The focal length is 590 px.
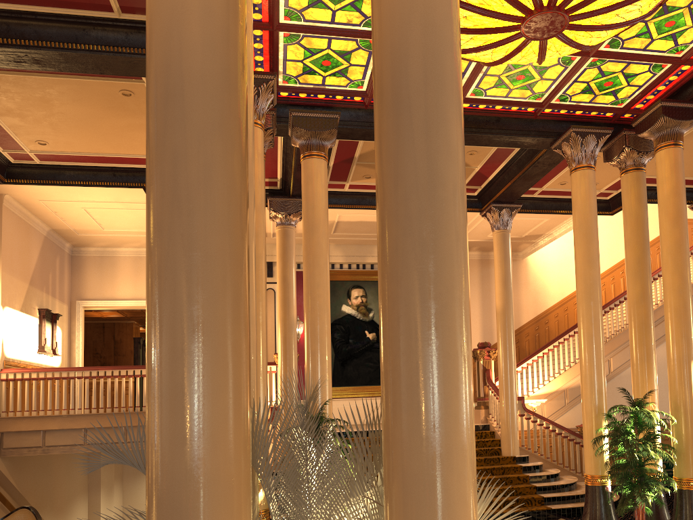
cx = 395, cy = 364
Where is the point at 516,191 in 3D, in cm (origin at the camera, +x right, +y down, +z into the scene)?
(226, -323, 1096)

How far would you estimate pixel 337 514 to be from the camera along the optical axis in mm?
2647

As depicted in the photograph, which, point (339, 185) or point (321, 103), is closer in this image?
point (321, 103)

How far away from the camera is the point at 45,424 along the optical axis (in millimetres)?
11027

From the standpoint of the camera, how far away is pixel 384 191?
219 centimetres

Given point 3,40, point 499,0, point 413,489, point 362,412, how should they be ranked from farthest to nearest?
point 362,412 > point 3,40 > point 499,0 > point 413,489

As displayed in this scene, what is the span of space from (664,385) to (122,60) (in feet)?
40.8

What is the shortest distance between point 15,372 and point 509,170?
9.79 meters

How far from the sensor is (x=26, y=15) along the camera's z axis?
19.8 ft

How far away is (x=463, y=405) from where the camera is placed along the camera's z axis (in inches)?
83.3

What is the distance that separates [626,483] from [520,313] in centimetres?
986

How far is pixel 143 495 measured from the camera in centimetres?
1969

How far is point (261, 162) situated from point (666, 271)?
5.44 m

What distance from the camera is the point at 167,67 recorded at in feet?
6.51

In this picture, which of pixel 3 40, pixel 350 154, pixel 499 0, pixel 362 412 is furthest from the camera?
pixel 362 412

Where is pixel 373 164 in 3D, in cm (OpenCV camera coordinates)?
(-38, -348, 1024)

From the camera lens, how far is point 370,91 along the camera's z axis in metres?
7.69

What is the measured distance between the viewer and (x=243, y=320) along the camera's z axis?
2058mm

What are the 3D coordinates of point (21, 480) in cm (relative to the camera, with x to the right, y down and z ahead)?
(-742, 231, 1180)

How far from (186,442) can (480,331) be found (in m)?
15.4

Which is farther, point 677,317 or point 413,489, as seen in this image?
point 677,317

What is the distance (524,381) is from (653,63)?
696 centimetres

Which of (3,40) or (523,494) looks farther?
(523,494)
